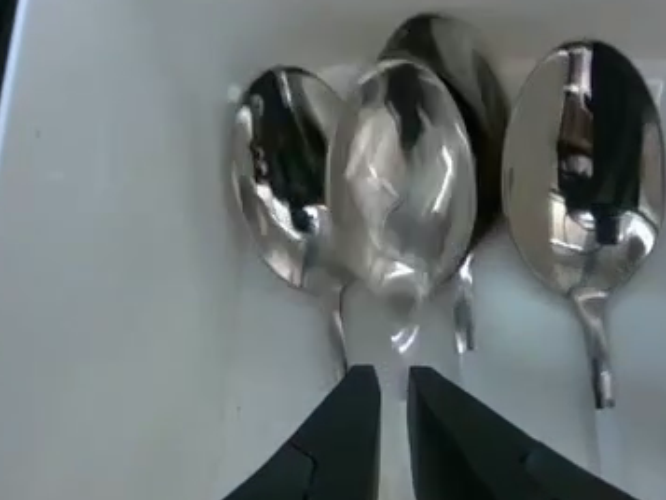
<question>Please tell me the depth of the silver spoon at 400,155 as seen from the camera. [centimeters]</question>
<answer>Estimated at 12.8 centimeters.</answer>
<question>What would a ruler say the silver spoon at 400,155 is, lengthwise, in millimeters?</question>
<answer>It measures roughly 55 millimeters.</answer>
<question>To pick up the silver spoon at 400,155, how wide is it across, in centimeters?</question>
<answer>Maybe 3.1 centimeters.</answer>
